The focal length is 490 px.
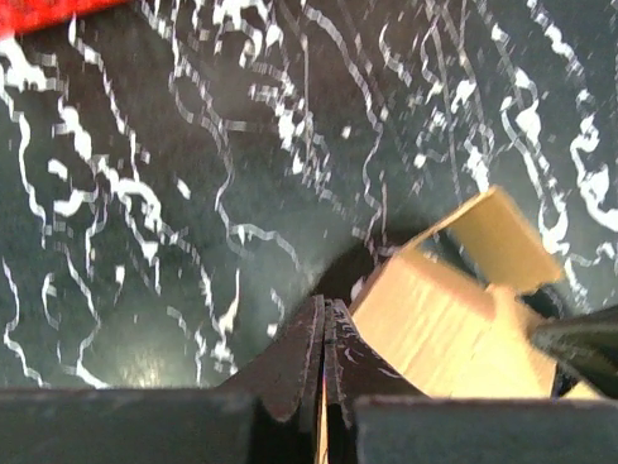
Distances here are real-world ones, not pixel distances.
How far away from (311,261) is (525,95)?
0.582 ft

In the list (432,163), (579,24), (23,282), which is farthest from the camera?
(579,24)

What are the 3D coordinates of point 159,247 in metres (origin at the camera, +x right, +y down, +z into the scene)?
(-0.084, 0.009, 0.282)

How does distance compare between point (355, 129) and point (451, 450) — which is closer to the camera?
point (451, 450)

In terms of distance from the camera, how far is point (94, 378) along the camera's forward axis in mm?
270

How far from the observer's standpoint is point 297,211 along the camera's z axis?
0.293 metres

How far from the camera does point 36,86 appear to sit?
28.4 cm

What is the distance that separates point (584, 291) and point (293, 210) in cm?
19.4

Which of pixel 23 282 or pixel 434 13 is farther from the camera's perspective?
pixel 434 13

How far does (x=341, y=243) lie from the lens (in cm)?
29.4

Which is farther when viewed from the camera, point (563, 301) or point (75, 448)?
point (563, 301)

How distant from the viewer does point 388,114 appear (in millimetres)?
305

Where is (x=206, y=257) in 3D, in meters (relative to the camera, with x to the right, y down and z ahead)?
(-0.058, 0.015, 0.284)

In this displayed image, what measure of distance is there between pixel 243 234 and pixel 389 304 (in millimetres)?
117

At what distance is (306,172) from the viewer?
296mm

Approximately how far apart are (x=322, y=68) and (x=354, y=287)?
13.4 centimetres

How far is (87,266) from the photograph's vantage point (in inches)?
10.88

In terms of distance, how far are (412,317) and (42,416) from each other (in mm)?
174

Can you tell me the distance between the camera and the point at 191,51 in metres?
0.296

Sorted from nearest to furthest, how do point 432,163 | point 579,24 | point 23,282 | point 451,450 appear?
1. point 451,450
2. point 23,282
3. point 432,163
4. point 579,24

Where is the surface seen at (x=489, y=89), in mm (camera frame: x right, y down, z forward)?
(117, -92, 315)

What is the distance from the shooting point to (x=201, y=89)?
0.965 ft
